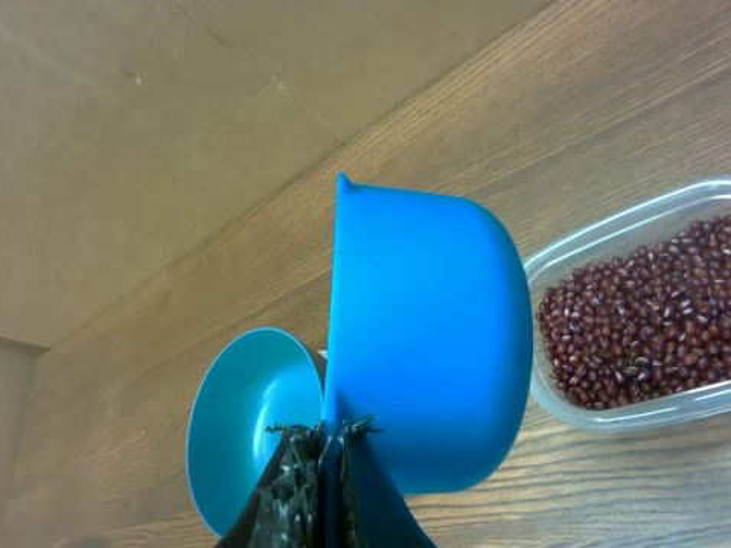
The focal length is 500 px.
Identify whichever of the point at (699, 401) and the point at (309, 258) lies farther from the camera.
Answer:
The point at (309, 258).
Say the depth of the point at (86, 232).
Answer:
Around 679 mm.
Verify: the point at (536, 361) has smaller depth from the camera than the point at (451, 87). Write 1 for yes and 0 for no.
Answer:
1
the point at (667, 93) further than 200 mm from cam
Write 1 for yes and 0 for no.
Answer:
1
Distance from the point at (667, 93) to the point at (309, 258)?
Answer:
Around 368 mm.
Tell me how far into the scene the point at (414, 426) sits, measured from the camera.
Answer:
Around 92 mm.
What's the length of the vector from the point at (86, 232) to the point at (451, 87)?
Answer:
Around 530 mm.
